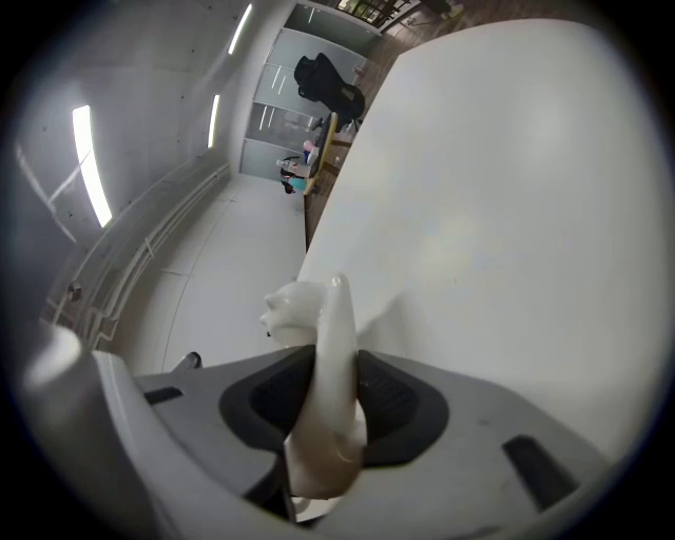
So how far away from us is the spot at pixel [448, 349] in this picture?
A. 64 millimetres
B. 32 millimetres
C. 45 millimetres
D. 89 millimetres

D

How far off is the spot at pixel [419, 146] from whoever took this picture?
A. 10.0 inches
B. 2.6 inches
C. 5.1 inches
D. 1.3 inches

C

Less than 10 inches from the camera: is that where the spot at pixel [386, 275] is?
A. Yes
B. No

A

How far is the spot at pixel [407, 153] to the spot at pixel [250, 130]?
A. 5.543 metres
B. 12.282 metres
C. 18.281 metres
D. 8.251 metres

A

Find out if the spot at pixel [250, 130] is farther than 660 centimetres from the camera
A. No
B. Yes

A

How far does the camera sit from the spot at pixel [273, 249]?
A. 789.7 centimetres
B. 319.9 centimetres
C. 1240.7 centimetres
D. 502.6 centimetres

B

